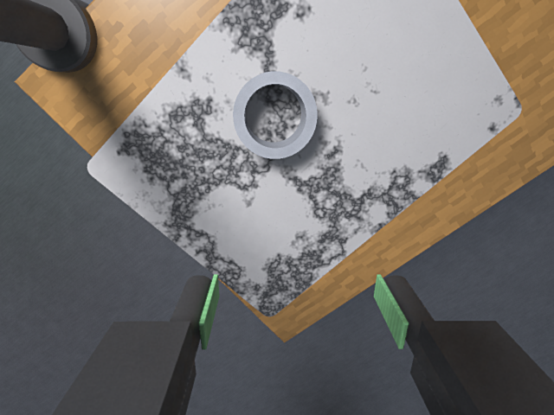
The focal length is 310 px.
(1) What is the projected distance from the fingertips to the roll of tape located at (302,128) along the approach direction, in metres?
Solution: Around 0.310 metres.
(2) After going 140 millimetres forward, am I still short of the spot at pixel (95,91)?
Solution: Yes.
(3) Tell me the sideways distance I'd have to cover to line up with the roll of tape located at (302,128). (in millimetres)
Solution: 30 millimetres right.
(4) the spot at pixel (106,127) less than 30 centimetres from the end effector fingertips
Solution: No.
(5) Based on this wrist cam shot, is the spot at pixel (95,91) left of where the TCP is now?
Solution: Yes.
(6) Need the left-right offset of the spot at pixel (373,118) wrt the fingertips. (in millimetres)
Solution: 133 millimetres right.
